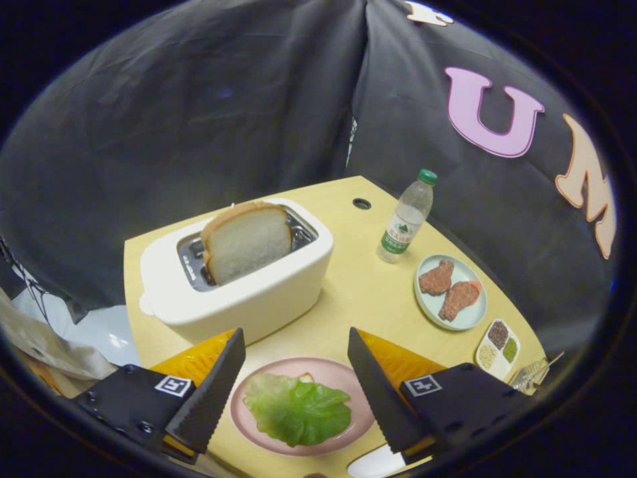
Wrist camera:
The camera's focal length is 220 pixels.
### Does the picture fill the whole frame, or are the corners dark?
The corners are dark, leaving a rounded view like that of a wide fisheye lens.

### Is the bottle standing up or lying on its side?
The bottle is standing upright.

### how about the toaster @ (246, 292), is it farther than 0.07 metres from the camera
yes

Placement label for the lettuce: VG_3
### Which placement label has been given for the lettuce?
The lettuce's placement label is VG_3.

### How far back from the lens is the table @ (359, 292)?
0.390 metres

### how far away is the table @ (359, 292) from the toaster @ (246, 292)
0.263 metres

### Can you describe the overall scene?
A light yellow table holds a white toaster with bread in it, a clear bottle with a green cap, and plates of food including green leaves and browned pieces that look like meat. Dark fabric hangs behind the table with large colored letters on it. Two black and orange gripper fingers reach in from the bottom.

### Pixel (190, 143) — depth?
0.492 metres

